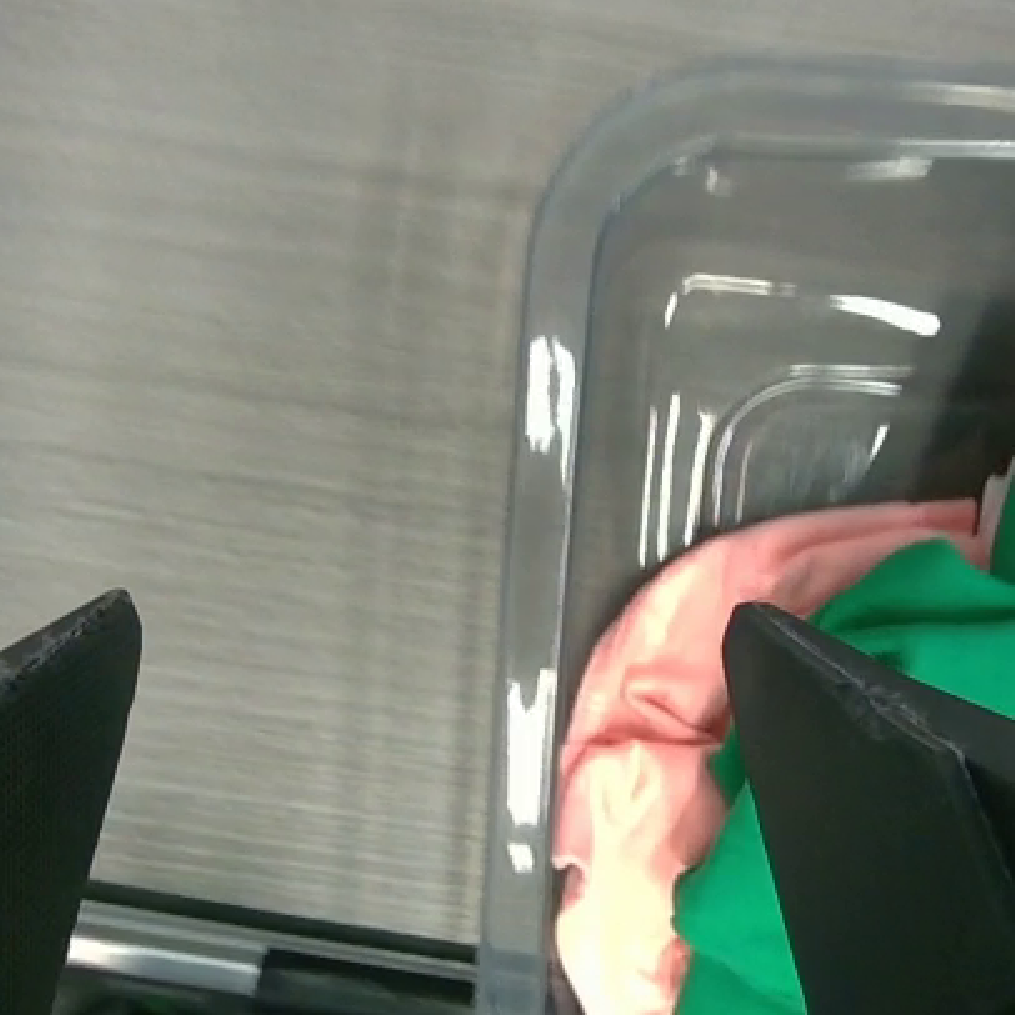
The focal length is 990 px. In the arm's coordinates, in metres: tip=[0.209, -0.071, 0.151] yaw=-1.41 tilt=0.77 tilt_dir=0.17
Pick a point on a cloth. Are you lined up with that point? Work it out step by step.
Cloth: pixel (651, 713)
Going straight down, the gripper lands at: (452, 512)
Gap right in the image ~ 0.058 m
Gap up in the image ~ -0.057 m
Image right, in the arm's axes = (cos(yaw), sin(yaw)) = (cos(-1.41), sin(-1.41)) = (0.160, -0.987)
Image up, in the arm's axes = (-sin(yaw), cos(yaw)) = (0.987, 0.160)
Move = gap right * image right + gap up * image up = 0.058 * (0.160, -0.987) + (-0.057) * (0.987, 0.160) = (-0.047, -0.066) m
Goal = tip + move = (0.209, -0.071) + (-0.047, -0.066) = (0.162, -0.137) m
Distance to move = sqrt((-0.047)**2 + (-0.066)**2) = 0.081 m
Lined up (within 0.02 m)? 0.081 >= 0.02, so no
